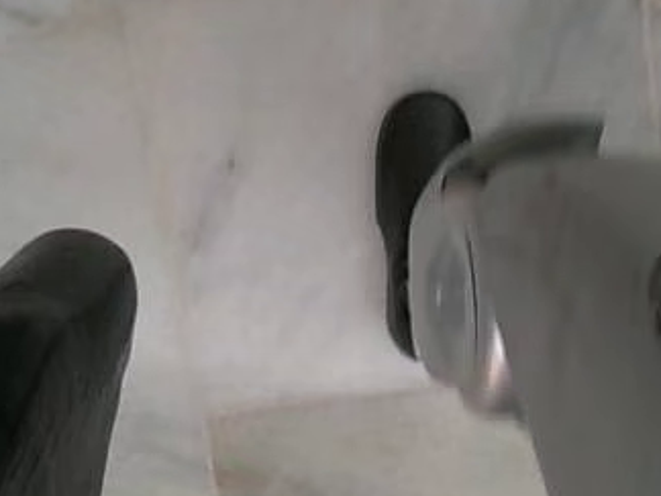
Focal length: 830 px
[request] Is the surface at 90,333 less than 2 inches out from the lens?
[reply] No.
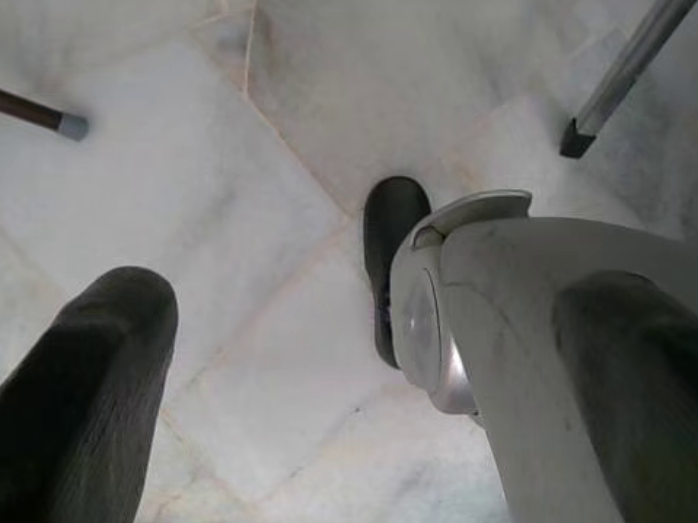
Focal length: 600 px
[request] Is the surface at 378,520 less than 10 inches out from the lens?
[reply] No.
